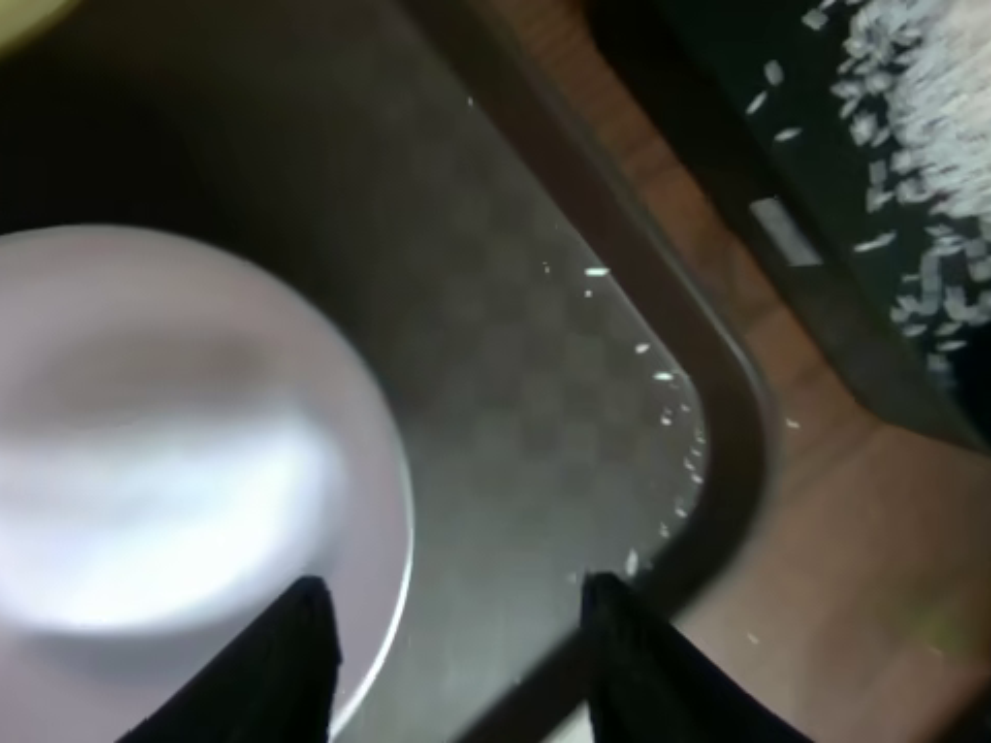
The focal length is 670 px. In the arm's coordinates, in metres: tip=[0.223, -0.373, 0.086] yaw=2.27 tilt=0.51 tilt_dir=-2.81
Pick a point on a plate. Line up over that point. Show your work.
Plate: pixel (93, 450)
Spot straight below the gripper: (378, 501)
Offset right in the image ≈ -0.069 m
Offset up in the image ≈ 0.016 m
Image right, in the arm's axes = (cos(yaw), sin(yaw)) = (cos(2.27), sin(2.27)) = (-0.644, 0.765)
Image up, in the arm's axes = (-sin(yaw), cos(yaw)) = (-0.765, -0.644)
Move = offset right * image right + offset up * image up = -0.069 * (-0.644, 0.765) + 0.016 * (-0.765, -0.644) = (0.032, -0.063) m
New position = tip + move = (0.223, -0.373) + (0.032, -0.063) = (0.255, -0.436) m
Distance to move = sqrt(0.032^2 + (-0.063)^2) = 0.071 m
Lined up before moving (within 0.02 m)? 0.071 >= 0.02, so no
